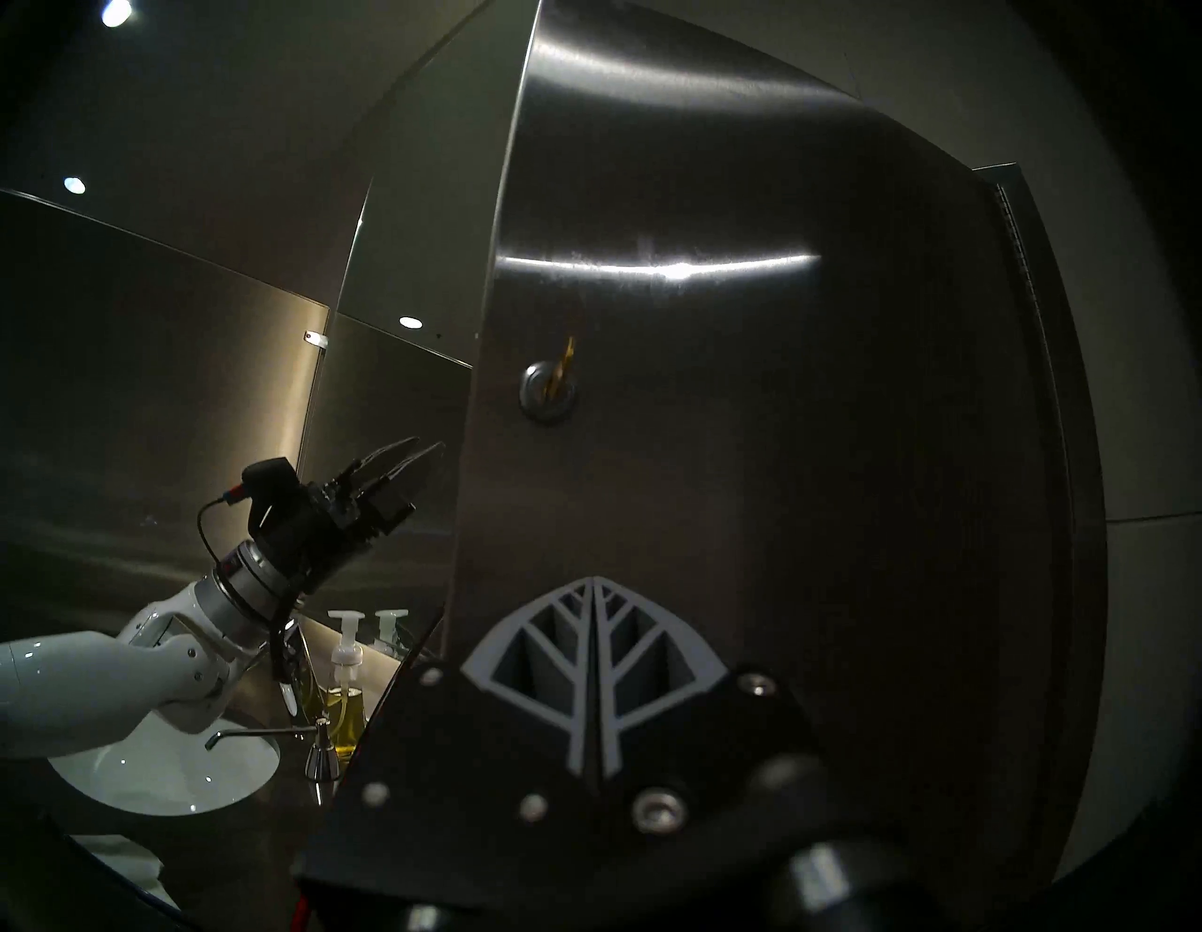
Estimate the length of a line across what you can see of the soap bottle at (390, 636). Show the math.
Actual span ~ 6.7 cm
Endpoints: (390, 656), (391, 609)
Apparent span = sqrt((391 - 390)**2 + (656 - 609)**2) = 47 px
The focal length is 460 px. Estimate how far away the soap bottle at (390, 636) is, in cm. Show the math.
Distance = focal length * actual span / apparent span = 460 * 6.7 / 47 = 65.6 cm
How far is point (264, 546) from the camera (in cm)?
36.2
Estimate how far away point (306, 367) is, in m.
1.096
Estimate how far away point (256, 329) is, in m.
1.009
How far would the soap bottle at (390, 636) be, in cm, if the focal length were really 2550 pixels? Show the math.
Distance = focal length * actual span / apparent span = 2550 * 6.7 / 47 = 363.5 cm
